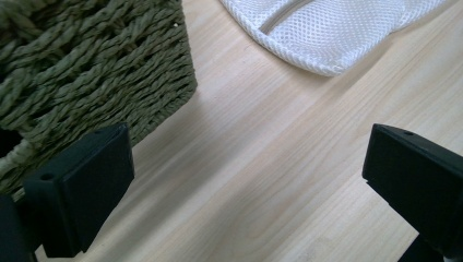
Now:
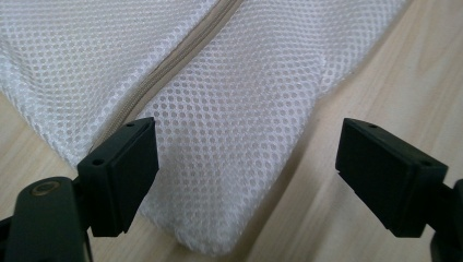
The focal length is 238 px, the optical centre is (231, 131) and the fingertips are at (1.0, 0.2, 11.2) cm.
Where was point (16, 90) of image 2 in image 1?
out of view
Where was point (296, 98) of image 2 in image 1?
[386, 18]
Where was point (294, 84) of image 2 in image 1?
[386, 12]
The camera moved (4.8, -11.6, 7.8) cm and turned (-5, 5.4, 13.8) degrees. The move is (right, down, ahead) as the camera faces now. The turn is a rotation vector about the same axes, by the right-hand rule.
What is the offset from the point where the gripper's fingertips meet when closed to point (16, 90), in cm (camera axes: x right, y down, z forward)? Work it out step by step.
Same point in image 1: out of view, so can't triangulate
Depth by eye ≈ 12.1 cm
Right of the camera = (x − centre x) × depth / focal length = (16 − 231) × 12.1 / 238 = -10.9 cm
Down from the camera = (y − centre y) × depth / focal length = (90 − 131) × 12.1 / 238 = -2.1 cm
From the fingertips = (right, down, depth) − fingertips = (-10.9, -2.1, 12.1) − (1.0, 0.2, 11.2) = (-11.9, -2.3, 0.9) cm
Would closing now pinch that exact spot? no
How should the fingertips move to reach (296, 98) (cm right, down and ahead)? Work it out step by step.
Same point in image 1: (386, 18)
Lens distortion: small
With the camera's turn undone = (386, 18) rotated by (5, -5.4, -13.8) degrees = (330, -34)
Parallax in y = -34 − 98 = -132 px
Pixels from centre = -34 − 131 = -165 px
Depth = (focal length × move down − pixels from centre × move ahead) / parallax = (238 × (-11.6) − (-165) × 7.8) / (-132) = (-2760.8 − (-1287)) / (-132) = -1473.8 / (-132) = 11.2 cm
Right of the camera = (x − centre x) × depth / focal length = (296 − 231) × 11.2 / 238 = 3.1 cm
Down from the camera = (y − centre y) × depth / focal length = (98 − 131) × 11.2 / 238 = -1.6 cm
From the fingertips = (right, down, depth) − fingertips = (3.1, -1.6, 11.2) − (1.0, 0.2, 11.2) = (2.1, -1.8, 0.0) cm
Would closing now pinch that exact spot? maybe
